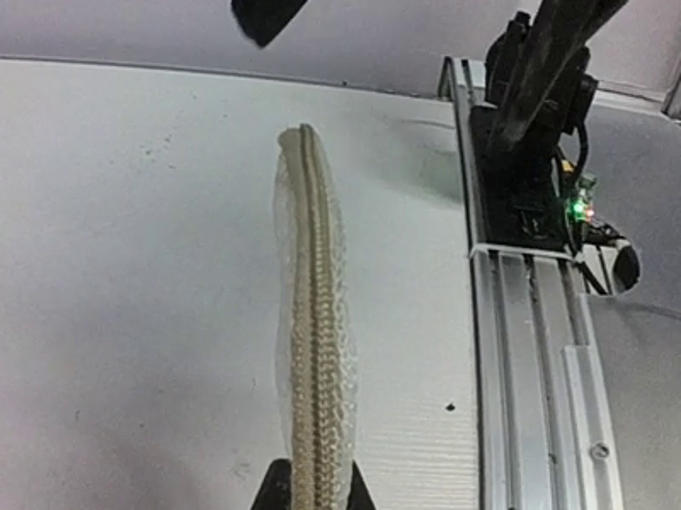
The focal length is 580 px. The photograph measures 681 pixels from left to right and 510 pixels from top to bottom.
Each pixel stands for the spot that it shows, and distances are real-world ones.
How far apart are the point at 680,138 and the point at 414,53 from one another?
33.9cm

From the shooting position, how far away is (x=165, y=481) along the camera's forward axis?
31.7cm

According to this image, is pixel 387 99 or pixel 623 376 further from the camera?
pixel 387 99

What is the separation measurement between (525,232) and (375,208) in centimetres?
12.8

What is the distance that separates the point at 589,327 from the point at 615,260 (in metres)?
0.083

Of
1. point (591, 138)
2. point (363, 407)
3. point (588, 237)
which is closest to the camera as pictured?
point (363, 407)

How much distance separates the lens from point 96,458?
32.0cm

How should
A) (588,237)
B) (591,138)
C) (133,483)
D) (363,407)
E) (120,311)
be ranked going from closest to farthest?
(133,483) < (363,407) < (120,311) < (588,237) < (591,138)

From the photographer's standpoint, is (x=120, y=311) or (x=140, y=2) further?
(x=140, y=2)

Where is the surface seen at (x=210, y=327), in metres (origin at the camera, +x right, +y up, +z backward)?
(-0.090, -0.051, -0.397)

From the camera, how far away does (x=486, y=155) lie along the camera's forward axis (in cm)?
52.0

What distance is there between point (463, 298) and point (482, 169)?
143mm

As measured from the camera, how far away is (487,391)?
371 millimetres

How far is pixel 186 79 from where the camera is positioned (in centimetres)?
61.5

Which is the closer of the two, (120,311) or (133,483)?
(133,483)

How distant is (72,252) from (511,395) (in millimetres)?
343

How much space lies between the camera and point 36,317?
384 millimetres

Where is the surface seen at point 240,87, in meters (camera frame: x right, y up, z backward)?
(-0.109, 0.182, -0.610)

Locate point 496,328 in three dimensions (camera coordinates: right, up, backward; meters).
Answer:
(0.112, -0.054, -0.407)

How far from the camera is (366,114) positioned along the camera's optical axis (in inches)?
23.34

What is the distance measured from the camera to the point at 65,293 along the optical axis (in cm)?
40.2

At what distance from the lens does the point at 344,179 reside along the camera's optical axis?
1.702 ft

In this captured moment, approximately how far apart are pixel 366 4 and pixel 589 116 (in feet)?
0.937
